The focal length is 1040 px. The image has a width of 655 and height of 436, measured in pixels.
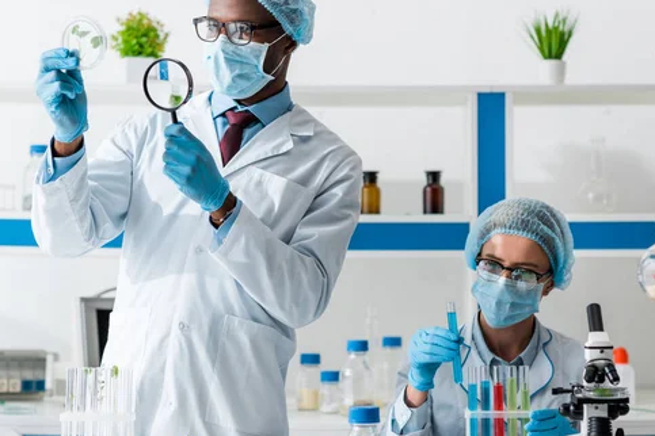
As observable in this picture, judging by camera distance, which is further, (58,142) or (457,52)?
(457,52)

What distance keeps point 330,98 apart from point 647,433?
4.50 feet

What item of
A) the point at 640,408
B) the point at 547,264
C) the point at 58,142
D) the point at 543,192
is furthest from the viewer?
the point at 543,192

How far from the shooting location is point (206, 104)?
2147 mm

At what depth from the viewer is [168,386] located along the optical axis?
75.7 inches

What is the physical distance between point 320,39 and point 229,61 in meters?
1.60

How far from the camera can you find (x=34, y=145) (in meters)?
3.37

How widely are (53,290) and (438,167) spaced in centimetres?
137

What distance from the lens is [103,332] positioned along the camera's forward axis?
3229 millimetres

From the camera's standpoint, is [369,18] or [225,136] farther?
[369,18]

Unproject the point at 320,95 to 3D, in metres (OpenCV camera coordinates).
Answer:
(-0.02, -0.38, 3.25)

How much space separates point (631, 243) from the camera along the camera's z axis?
10.3 ft

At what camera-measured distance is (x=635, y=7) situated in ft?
11.6

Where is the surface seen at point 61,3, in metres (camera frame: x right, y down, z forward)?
(-0.91, -0.74, 3.61)

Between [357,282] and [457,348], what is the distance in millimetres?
1708

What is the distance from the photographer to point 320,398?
3249 millimetres

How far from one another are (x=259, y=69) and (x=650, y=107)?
1947mm

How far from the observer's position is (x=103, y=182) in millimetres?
2032

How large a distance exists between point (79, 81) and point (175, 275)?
1.32ft

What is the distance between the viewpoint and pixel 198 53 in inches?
141

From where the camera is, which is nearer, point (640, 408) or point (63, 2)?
point (640, 408)

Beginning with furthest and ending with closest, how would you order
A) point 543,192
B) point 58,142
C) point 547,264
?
point 543,192 > point 547,264 > point 58,142

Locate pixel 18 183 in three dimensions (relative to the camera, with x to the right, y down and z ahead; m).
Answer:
(-1.05, -0.12, 3.57)
